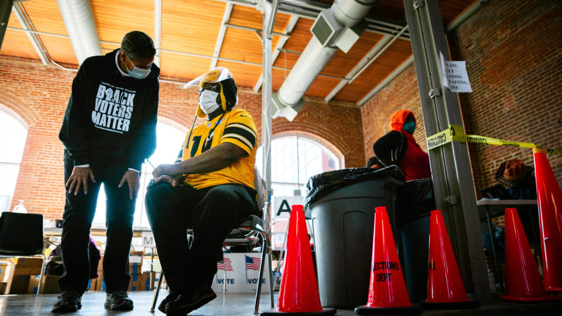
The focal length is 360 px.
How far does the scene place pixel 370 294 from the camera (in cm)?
154

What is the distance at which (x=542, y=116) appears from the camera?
5422 millimetres

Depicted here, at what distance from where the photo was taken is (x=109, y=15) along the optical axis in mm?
6898

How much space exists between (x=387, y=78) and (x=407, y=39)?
1538 mm

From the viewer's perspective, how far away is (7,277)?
5.14 metres

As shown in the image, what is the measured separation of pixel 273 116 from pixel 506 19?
497 cm

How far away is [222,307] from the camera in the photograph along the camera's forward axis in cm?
205

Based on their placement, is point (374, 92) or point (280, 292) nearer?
point (280, 292)

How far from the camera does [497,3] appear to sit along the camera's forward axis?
6262 millimetres

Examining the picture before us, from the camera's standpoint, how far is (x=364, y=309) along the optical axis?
1463 mm

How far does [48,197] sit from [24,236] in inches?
158

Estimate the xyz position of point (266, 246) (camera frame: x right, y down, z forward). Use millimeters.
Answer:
(-79, 489, 1990)

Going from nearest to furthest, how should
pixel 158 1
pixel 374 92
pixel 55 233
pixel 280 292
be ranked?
pixel 280 292
pixel 55 233
pixel 158 1
pixel 374 92

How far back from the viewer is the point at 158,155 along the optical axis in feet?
29.2

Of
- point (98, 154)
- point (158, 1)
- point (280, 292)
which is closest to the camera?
point (280, 292)

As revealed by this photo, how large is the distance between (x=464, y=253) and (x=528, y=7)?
5673mm

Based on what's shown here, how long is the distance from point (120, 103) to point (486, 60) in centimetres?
645

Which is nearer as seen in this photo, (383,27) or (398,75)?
(383,27)

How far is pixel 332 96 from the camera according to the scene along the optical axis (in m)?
9.83

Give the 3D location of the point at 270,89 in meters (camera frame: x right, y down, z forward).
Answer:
(-0.16, -1.02, 5.33)

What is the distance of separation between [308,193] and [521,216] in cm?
277

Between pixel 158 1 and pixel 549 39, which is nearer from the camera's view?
pixel 549 39

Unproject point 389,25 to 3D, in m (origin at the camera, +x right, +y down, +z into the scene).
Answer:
(2.09, -2.56, 6.97)
